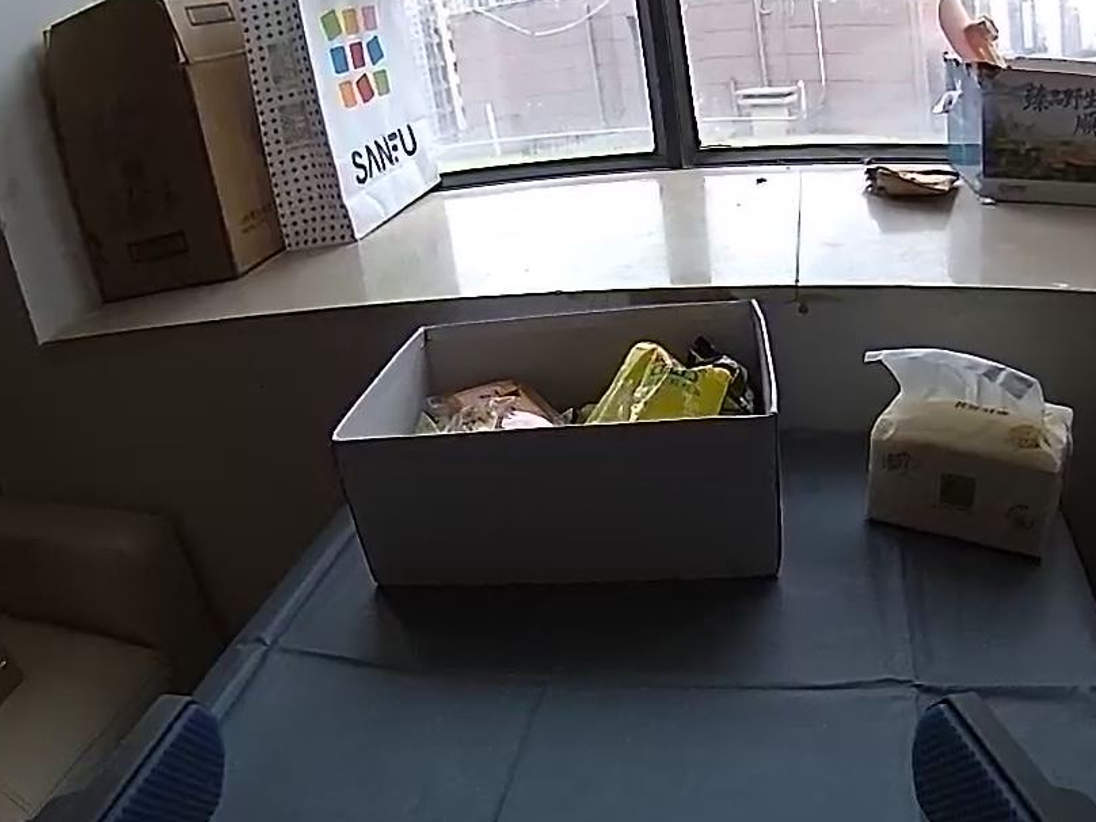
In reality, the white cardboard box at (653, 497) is 286 mm wide.
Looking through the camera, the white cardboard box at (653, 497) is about 523 mm away.
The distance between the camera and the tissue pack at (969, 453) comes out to 500 mm.
